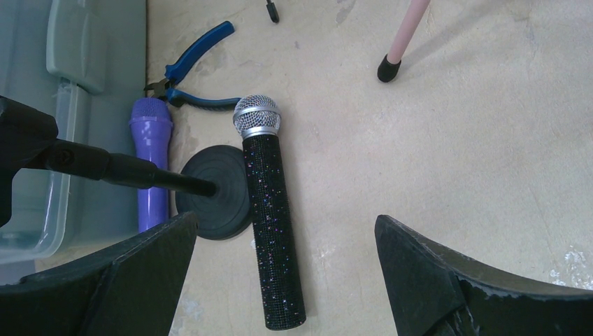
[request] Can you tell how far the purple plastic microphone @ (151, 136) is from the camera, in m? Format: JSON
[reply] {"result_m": 0.357}
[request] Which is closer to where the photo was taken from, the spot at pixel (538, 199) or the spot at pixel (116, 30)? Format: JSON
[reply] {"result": "spot at pixel (538, 199)"}
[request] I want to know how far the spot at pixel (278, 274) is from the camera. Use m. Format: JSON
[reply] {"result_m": 0.280}
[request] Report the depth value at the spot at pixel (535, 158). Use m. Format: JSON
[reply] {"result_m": 0.261}
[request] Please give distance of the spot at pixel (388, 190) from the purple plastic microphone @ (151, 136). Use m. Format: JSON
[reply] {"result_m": 0.277}
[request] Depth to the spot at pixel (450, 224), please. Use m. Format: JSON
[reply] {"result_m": 0.272}
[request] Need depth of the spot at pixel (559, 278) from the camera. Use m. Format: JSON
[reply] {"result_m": 0.240}
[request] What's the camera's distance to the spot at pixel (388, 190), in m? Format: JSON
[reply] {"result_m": 0.295}
